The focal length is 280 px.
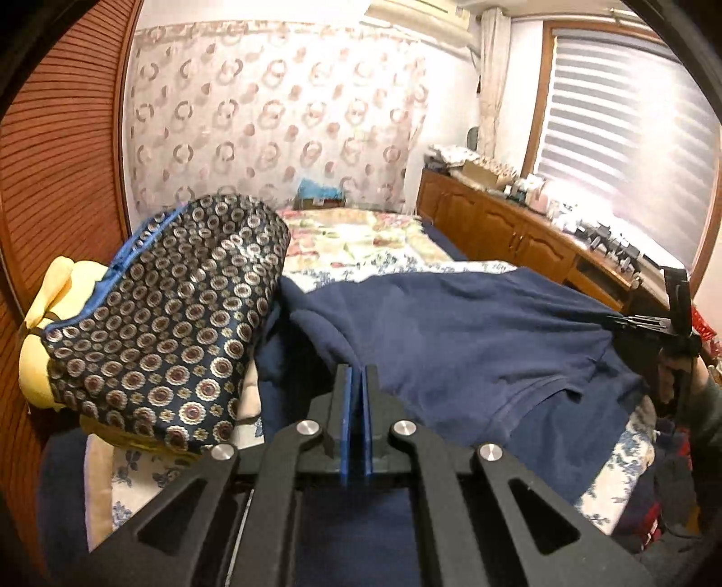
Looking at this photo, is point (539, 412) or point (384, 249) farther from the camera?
point (384, 249)

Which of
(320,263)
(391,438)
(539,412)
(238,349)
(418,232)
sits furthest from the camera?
(418,232)

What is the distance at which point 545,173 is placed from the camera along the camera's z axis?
1543 mm

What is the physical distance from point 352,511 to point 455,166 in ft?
7.182

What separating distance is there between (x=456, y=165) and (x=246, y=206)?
197.3cm

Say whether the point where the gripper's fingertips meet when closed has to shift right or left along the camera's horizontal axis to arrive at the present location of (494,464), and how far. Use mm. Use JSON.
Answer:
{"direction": "right", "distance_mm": 36}

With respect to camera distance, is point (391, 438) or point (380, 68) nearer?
point (391, 438)

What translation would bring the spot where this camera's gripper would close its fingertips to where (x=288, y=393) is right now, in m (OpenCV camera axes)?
(-0.059, 0.044, 0.090)

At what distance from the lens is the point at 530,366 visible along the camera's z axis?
0.928 ft

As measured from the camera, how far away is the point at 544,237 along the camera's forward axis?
1.248m

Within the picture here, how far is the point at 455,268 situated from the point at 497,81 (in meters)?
2.163

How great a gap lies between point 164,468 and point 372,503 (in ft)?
0.530

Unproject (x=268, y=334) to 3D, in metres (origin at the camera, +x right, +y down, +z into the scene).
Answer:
(-0.087, 0.034, 0.258)

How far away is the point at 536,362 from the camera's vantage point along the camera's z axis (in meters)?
0.293

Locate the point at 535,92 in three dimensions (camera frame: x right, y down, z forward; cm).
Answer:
(132.5, -155.0, 131.3)

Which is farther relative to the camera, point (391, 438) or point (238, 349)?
point (238, 349)

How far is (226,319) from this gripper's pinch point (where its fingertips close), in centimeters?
12.7

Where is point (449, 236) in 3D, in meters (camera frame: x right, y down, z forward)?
(0.700, -0.489, 2.032)

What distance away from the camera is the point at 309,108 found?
1619 millimetres

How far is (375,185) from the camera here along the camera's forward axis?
82.78 inches

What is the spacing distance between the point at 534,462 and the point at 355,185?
215.3 centimetres

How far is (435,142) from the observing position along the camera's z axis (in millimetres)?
2063

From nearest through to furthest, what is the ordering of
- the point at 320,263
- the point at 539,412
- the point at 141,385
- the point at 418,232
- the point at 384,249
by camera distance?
the point at 141,385, the point at 539,412, the point at 320,263, the point at 384,249, the point at 418,232

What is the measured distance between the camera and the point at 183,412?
134 millimetres

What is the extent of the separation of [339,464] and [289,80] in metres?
2.137

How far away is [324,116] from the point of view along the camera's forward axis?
66.65 inches

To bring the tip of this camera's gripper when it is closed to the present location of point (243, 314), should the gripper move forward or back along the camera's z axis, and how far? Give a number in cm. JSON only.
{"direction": "forward", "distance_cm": 8.3}
